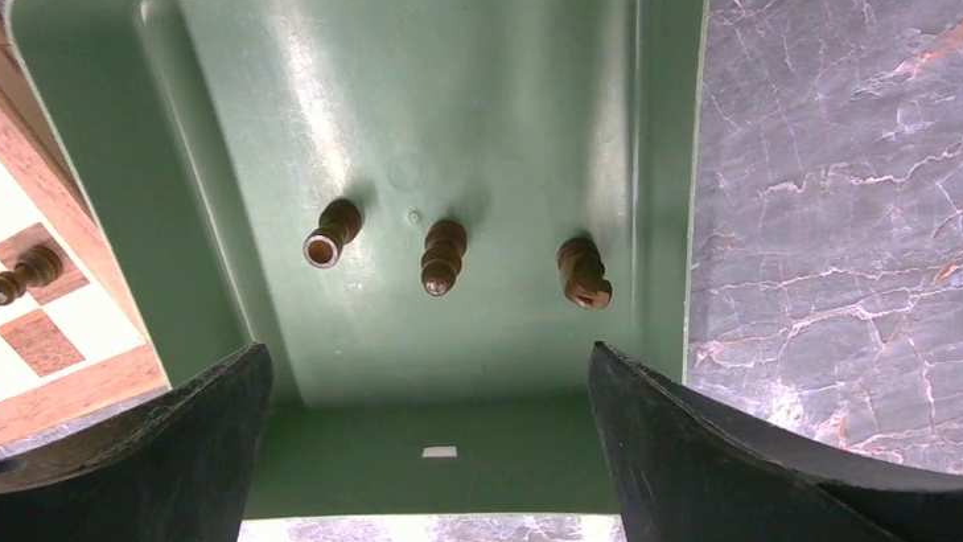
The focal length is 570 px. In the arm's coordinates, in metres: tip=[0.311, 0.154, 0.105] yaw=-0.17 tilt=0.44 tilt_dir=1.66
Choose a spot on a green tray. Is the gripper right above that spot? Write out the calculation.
Green tray: at (478, 98)
Where the gripper would land: (449, 268)
Error right in the image ≈ 0.007 m
Error up in the image ≈ 0.053 m
Image right, in the arm's axes = (cos(yaw), sin(yaw)) = (cos(-0.17), sin(-0.17)) = (0.986, -0.169)
Image up, in the arm's axes = (-sin(yaw), cos(yaw)) = (0.169, 0.986)
Move = error right · image right + error up · image up = 0.007 · (0.986, -0.169) + 0.053 · (0.169, 0.986) = (0.016, 0.051) m
Goal = tip + move = (0.311, 0.154) + (0.016, 0.051) = (0.327, 0.205) m
Distance to move = √(0.016² + 0.051²) = 0.053 m
Lined up (within 0.02 m)? 0.053 ≥ 0.02, so no
